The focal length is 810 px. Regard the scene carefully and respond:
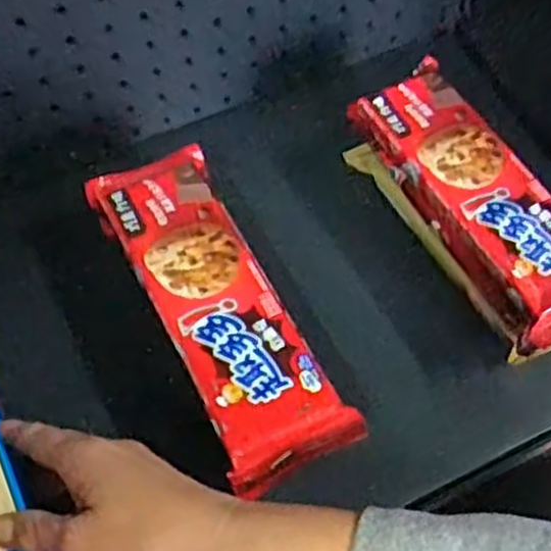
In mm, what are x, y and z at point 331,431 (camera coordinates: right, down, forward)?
(32, 88, 453)

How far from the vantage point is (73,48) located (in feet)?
1.807

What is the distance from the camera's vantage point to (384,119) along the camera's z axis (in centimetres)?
55.3

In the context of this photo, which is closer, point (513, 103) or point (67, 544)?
point (67, 544)

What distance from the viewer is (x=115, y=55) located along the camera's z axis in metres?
0.571

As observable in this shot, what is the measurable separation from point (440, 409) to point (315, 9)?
305 mm

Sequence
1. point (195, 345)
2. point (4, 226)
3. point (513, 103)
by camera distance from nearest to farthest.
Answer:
1. point (195, 345)
2. point (4, 226)
3. point (513, 103)

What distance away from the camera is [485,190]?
1.725 feet

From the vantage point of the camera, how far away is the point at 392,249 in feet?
1.923

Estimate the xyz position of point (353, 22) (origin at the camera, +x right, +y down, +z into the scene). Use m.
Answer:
(0.061, -0.192, 0.642)

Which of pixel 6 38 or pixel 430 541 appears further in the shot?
pixel 6 38

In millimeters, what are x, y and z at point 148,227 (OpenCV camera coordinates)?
(-78, -29, 519)

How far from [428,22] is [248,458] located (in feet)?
1.379

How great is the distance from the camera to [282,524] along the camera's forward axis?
1.242ft

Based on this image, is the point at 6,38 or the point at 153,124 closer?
the point at 6,38

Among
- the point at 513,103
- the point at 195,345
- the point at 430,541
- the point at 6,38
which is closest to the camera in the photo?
the point at 430,541

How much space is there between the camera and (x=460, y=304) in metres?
0.553

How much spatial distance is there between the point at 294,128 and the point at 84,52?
0.172m

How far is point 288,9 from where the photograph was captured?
23.78 inches

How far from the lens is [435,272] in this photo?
0.565 m

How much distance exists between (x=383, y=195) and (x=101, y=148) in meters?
0.211

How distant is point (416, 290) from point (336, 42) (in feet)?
0.706

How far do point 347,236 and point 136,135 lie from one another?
17.6cm
